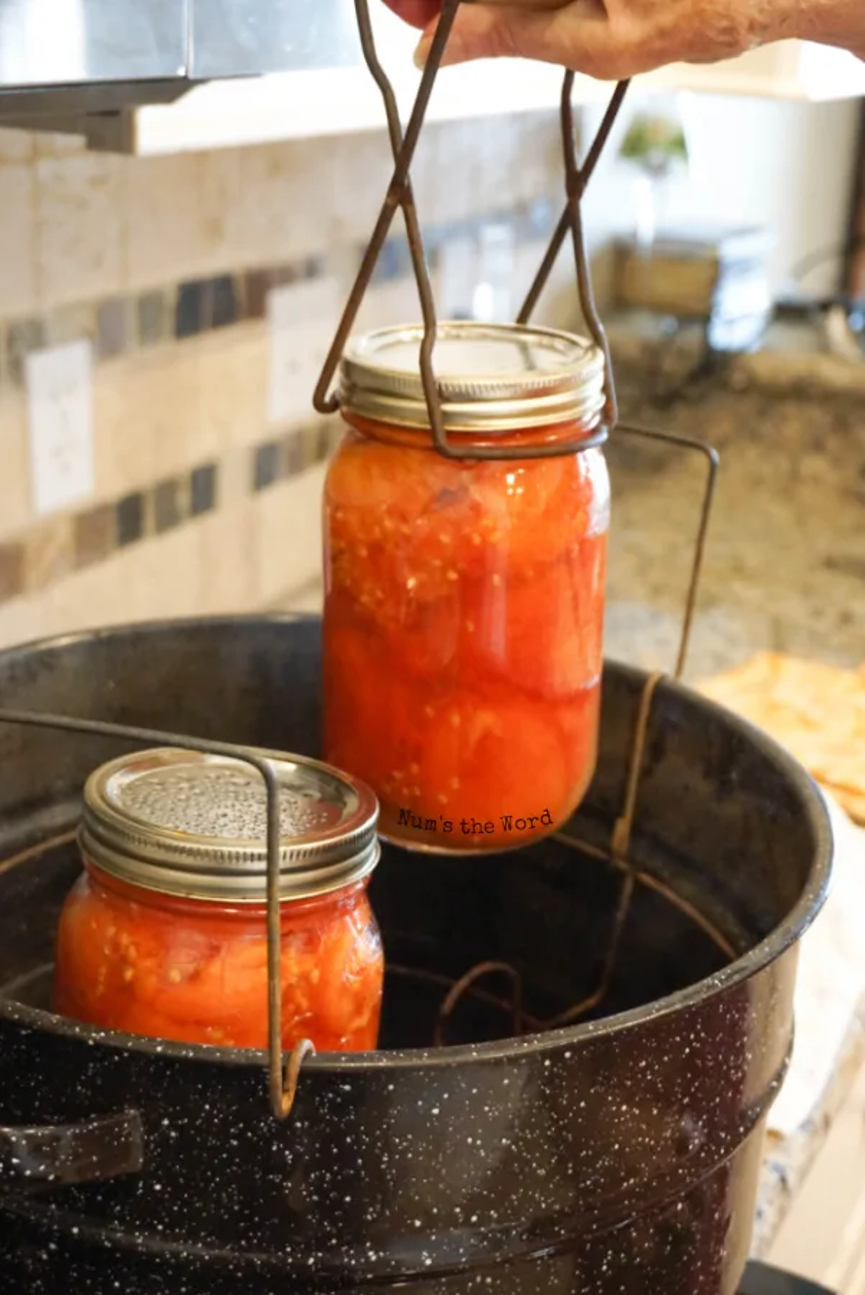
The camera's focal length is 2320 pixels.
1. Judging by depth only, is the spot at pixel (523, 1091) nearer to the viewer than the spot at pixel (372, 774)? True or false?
true
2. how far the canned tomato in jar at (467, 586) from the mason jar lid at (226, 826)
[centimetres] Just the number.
10.8
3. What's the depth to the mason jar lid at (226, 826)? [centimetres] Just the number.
73.9
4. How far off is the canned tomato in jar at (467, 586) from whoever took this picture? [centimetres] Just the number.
73.7
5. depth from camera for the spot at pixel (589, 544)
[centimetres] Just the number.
76.5
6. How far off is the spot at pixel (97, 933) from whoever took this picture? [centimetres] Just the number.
72.8
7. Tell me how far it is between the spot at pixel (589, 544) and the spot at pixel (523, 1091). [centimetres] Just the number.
19.8
